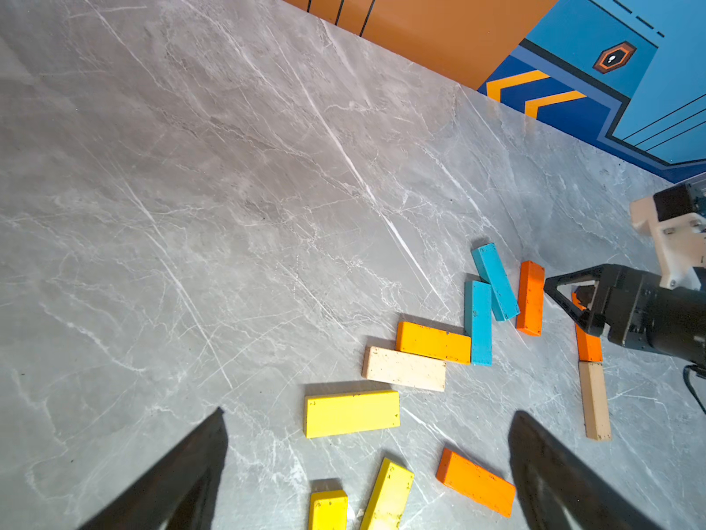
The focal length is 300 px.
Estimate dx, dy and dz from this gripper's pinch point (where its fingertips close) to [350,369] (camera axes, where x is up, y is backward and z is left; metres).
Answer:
(-0.045, -0.194, 0.008)

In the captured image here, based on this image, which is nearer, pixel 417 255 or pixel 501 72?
pixel 417 255

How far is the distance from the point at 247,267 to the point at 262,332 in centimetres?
5.7

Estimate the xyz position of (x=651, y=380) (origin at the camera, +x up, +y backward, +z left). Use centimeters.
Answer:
(-16.8, -43.2, -46.3)

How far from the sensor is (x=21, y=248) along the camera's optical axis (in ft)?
0.77

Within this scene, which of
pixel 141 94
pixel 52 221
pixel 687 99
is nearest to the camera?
pixel 52 221

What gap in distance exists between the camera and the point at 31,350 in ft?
0.73

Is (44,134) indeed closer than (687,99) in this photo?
Yes

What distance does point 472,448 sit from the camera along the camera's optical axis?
314mm

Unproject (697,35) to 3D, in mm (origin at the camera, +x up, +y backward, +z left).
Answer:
(277, -351, -445)

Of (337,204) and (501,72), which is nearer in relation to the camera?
(337,204)

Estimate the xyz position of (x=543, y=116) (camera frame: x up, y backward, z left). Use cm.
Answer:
(24.3, -49.4, -33.3)

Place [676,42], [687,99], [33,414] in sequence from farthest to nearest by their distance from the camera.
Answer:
[687,99] > [676,42] > [33,414]

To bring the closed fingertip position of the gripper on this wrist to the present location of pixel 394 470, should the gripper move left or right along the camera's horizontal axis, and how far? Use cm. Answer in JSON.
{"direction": "right", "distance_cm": 3.2}

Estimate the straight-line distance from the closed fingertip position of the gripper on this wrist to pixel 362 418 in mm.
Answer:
191

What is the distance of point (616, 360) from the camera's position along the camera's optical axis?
41.6 cm

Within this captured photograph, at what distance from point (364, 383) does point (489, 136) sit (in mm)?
373

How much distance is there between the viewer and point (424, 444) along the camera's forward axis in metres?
0.30

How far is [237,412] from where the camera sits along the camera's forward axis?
0.832ft

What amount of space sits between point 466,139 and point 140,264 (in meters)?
0.41

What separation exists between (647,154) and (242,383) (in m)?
0.80

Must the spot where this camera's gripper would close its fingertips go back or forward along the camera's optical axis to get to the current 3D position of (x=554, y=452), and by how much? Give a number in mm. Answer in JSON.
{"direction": "back", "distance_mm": 21}

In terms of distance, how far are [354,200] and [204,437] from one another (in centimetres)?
27.6

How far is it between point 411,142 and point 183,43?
26.1 cm

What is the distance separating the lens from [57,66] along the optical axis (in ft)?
0.87

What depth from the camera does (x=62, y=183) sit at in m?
0.25

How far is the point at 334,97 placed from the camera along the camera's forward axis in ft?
1.15
